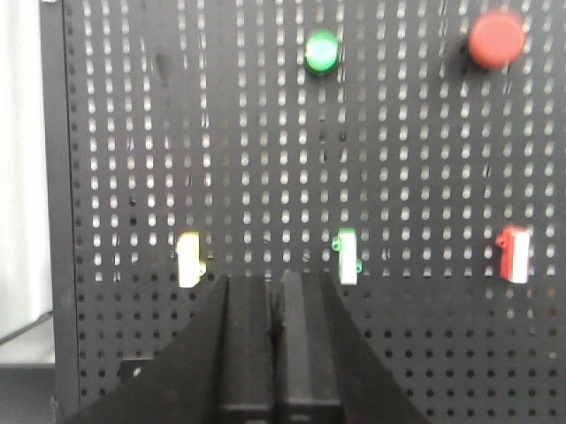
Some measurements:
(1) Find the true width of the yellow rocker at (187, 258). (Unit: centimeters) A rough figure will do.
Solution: 2 centimeters or so.
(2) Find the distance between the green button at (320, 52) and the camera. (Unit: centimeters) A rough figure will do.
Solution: 33 centimeters.
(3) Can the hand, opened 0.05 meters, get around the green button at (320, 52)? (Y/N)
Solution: Y
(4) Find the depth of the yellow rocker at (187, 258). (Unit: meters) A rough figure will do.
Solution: 0.35 meters.
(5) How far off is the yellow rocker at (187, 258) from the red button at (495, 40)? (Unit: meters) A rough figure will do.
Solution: 0.28 meters
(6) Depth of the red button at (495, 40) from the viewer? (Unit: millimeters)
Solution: Close to 319 millimeters.
